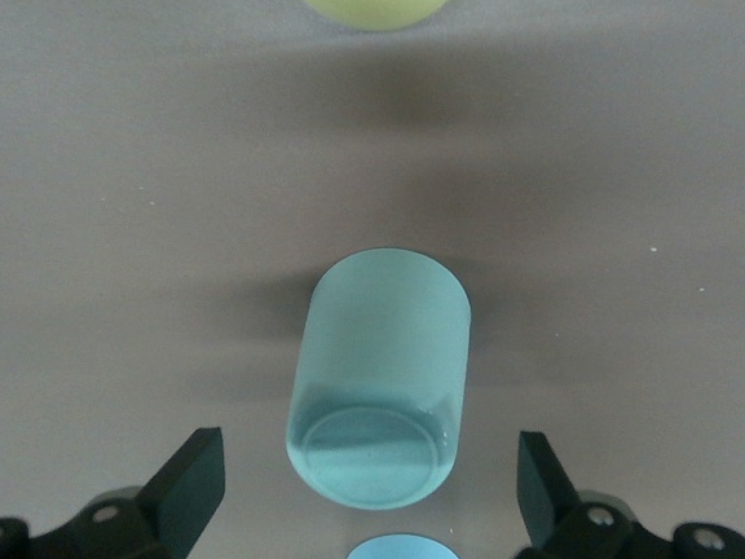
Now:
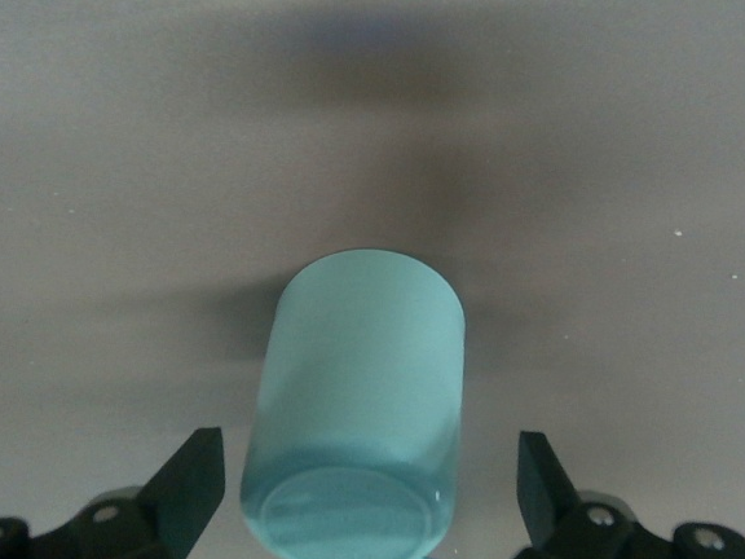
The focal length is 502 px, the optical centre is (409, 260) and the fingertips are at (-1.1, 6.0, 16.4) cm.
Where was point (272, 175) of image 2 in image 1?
[318, 183]
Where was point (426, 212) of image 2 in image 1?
[441, 220]
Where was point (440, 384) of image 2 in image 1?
[448, 356]
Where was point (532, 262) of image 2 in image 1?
[529, 266]
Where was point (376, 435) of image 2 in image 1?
[396, 383]
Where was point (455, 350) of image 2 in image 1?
[462, 333]
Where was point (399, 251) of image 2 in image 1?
[416, 251]
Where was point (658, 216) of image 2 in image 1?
[636, 234]
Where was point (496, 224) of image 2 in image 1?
[499, 232]
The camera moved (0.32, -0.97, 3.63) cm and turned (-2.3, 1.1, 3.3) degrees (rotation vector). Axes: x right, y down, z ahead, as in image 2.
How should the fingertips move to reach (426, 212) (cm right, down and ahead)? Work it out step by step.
In image 1: (441, 220)
Lens distortion: small
With the camera's turn undone = (441, 220) rotated by (2.3, -1.1, -3.3) degrees = (429, 198)
Shift in y = 198 − 212 = -14 px
Pixels from centre = 198 − 260 = -62 px
Depth = (focal length × move down − pixels from centre × move ahead) ÷ shift = (502 × (-0.97) − (-62) × 3.63) ÷ (-14) = (-486.94 − (-225.06)) ÷ (-14) = -261.88 ÷ (-14) = 18.7 cm
Right of the camera = (x − centre x) × depth ÷ focal length = (426 − 409) × 18.7 ÷ 502 = 0.6 cm
Down from the camera = (y − centre y) × depth ÷ focal length = (212 − 260) × 18.7 ÷ 502 = -1.8 cm
Offset = (right, down, depth) − fingertips = (0.6, -1.8, 18.7) − (-1.1, 6.0, 16.4) = (1.7, -7.8, 2.3) cm
Between the fingers? no
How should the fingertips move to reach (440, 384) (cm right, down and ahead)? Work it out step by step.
In image 1: (448, 356)
Lens distortion: small
With the camera's turn undone = (448, 356) rotated by (2.3, -1.1, -3.3) degrees = (443, 333)
Shift in y = 333 − 384 = -51 px
Pixels from centre = 333 − 260 = 73 px
Depth = (focal length × move down − pixels from centre × move ahead) ÷ shift = (502 × (-0.97) − 73 × 3.63) ÷ (-51) = (-486.94 − 264.99) ÷ (-51) = -751.93 ÷ (-51) = 14.7 cm
Right of the camera = (x − centre x) × depth ÷ focal length = (440 − 409) × 14.7 ÷ 502 = 0.9 cm
Down from the camera = (y − centre y) × depth ÷ focal length = (384 − 260) × 14.7 ÷ 502 = 3.6 cm
Offset = (right, down, depth) − fingertips = (0.9, 3.6, 14.7) − (-1.1, 6.0, 16.4) = (2.0, -2.4, -1.7) cm
Between the fingers? no
